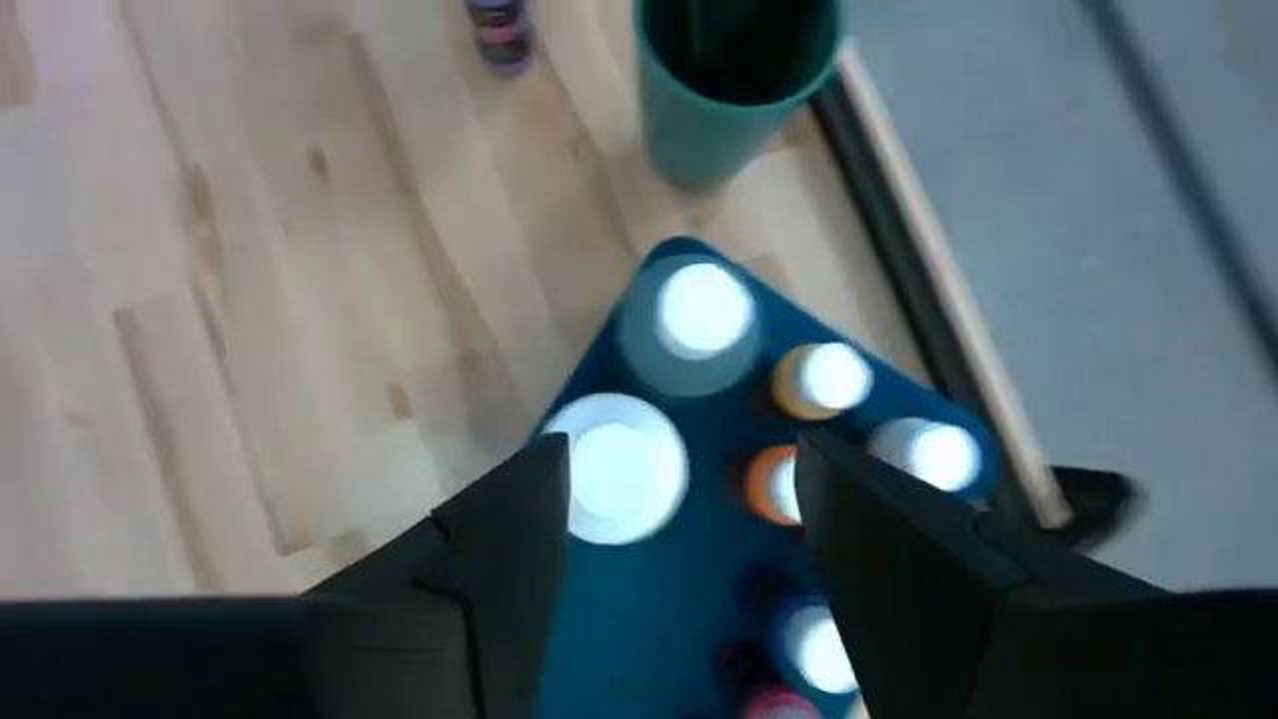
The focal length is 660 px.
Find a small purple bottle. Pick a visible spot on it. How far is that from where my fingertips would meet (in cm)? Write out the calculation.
Where the fingertips would meet: at (699, 469), depth ≈ 10.9 cm
Small purple bottle: at (512, 46), depth ≈ 35.0 cm
Ahead = object depth - fingertip depth = 35.0 - 10.9 = 24.1 cm
Right of the fingertips ≈ -7.7 cm
Down from the fingertips ≈ -18.6 cm
Total distance = √(ahead² + right² + down²) = √(24.1² + (-7.7)² + (-18.6)²) = 31.4 cm
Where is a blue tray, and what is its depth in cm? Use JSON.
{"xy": [649, 612], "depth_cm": 34.3}
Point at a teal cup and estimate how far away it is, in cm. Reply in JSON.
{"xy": [733, 52], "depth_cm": 30.8}
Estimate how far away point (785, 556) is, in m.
0.349
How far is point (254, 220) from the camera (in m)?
0.357
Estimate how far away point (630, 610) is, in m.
0.343
